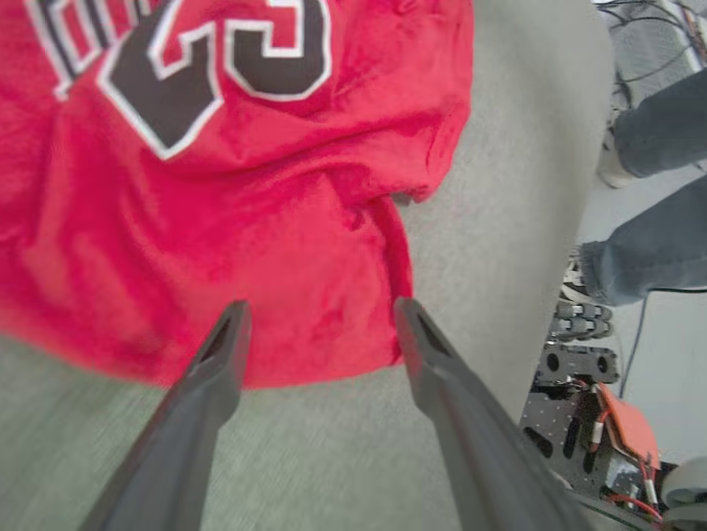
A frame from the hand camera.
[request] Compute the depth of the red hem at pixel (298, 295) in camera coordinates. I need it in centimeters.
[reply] 16.2
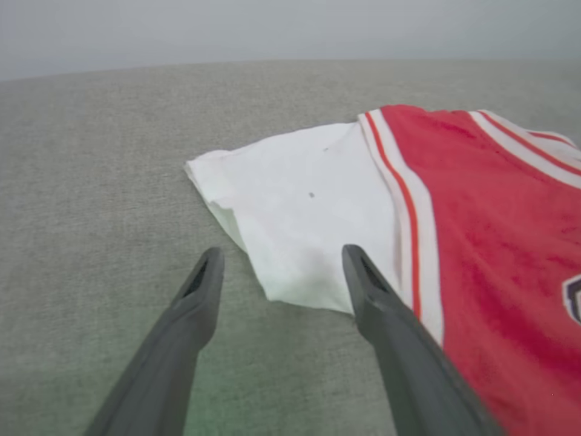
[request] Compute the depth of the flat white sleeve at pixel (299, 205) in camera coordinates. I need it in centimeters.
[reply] 16.7
